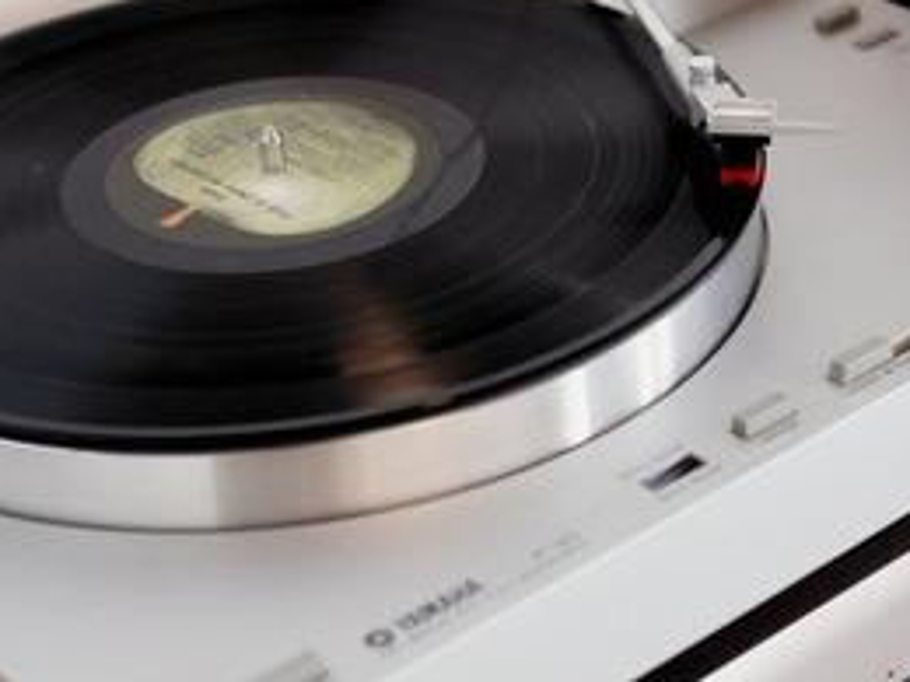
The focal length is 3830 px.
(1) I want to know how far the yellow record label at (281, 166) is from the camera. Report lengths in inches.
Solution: Its depth is about 46.3 in.
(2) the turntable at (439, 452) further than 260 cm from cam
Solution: No
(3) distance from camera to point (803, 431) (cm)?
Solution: 109.1 cm, roughly.
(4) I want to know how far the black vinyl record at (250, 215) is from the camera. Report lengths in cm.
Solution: 115.3 cm or so.
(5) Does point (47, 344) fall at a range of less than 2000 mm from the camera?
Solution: Yes
